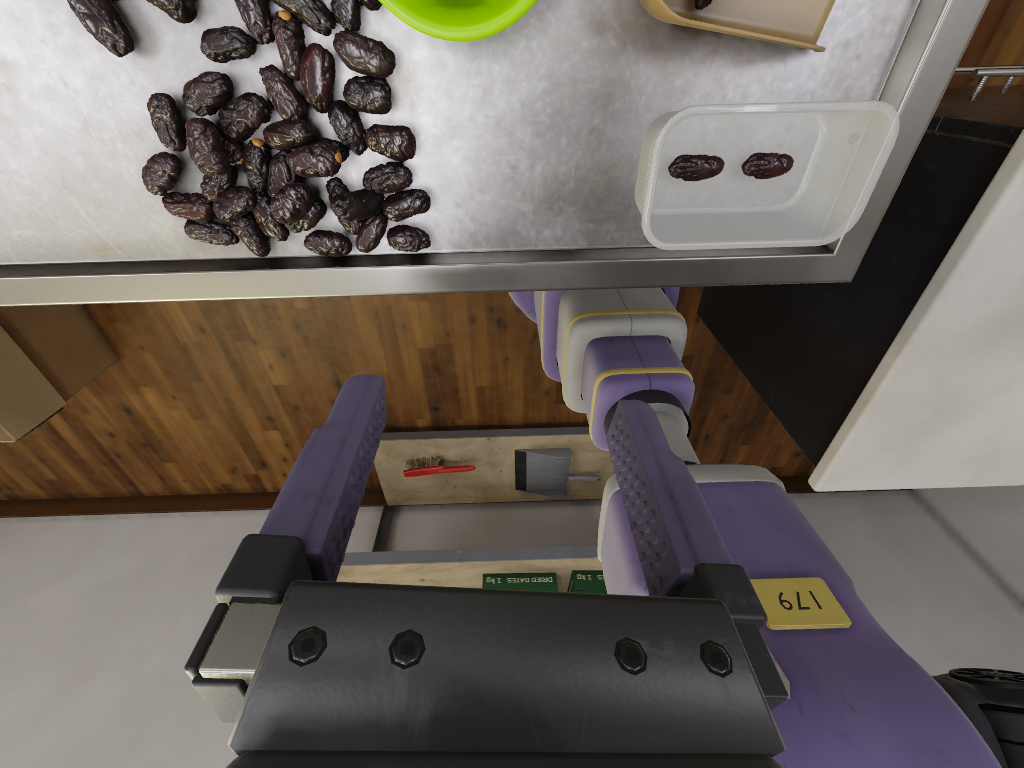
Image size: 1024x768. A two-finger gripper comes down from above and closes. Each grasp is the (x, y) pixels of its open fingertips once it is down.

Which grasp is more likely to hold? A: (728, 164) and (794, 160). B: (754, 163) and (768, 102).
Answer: A

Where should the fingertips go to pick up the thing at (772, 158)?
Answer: [[754, 187], [768, 136]]

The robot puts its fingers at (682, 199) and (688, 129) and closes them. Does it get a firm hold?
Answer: Yes

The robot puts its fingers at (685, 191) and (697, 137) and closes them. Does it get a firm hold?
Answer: Yes

